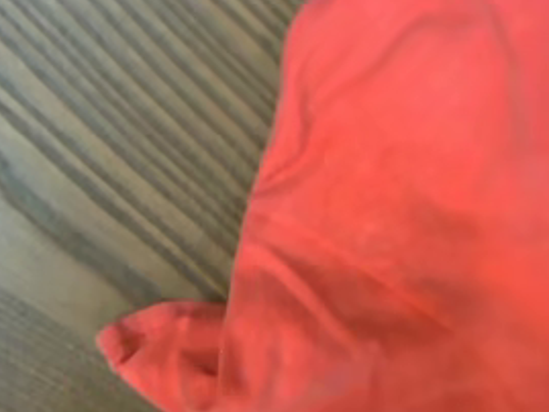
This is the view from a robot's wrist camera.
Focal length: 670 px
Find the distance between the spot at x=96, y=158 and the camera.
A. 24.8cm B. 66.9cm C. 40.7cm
A. 24.8cm
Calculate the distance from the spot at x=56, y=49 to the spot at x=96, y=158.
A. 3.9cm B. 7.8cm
A. 3.9cm
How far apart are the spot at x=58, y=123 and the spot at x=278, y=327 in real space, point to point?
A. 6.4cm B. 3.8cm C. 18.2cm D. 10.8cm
D. 10.8cm
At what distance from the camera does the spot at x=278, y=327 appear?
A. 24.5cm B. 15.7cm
A. 24.5cm
